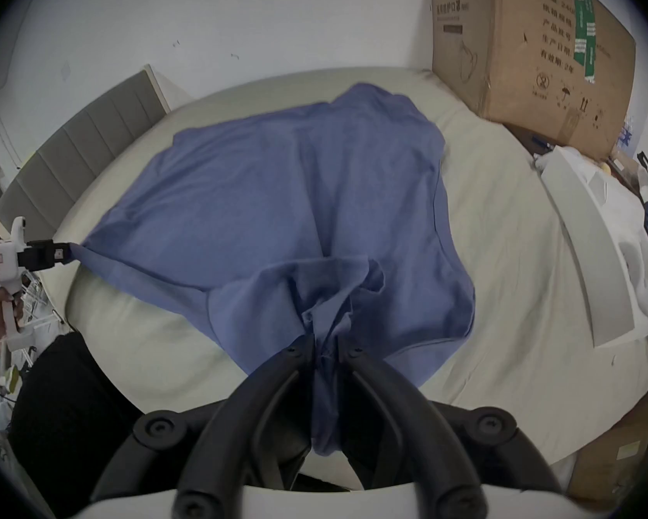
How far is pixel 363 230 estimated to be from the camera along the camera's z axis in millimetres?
195

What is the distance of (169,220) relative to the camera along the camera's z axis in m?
0.262

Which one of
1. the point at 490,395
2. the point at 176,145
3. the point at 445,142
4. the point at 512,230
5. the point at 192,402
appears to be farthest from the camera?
the point at 176,145

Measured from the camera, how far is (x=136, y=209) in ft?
0.987

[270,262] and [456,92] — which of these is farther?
[456,92]

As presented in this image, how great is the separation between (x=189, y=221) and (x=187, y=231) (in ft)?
0.057

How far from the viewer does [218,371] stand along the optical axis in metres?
0.154

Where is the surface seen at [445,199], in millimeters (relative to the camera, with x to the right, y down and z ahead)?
(129, -63, 206)

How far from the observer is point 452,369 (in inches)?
5.25

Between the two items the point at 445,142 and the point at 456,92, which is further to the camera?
the point at 456,92

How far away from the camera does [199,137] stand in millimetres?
424

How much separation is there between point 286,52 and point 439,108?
0.822 meters

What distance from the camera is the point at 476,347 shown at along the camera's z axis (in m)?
0.139

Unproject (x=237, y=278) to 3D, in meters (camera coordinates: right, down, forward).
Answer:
(-0.080, 0.018, 0.196)

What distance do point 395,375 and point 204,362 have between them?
0.527 feet

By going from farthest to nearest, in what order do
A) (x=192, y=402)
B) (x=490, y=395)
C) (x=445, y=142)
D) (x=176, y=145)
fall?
(x=176, y=145) > (x=445, y=142) > (x=192, y=402) > (x=490, y=395)

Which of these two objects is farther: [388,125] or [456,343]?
[388,125]

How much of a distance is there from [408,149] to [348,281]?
206 mm

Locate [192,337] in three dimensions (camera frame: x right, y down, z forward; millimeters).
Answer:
(-119, 72, 171)

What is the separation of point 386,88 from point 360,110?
274mm

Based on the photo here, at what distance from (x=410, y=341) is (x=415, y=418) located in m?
0.101

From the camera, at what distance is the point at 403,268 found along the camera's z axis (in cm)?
17.0

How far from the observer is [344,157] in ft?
0.858
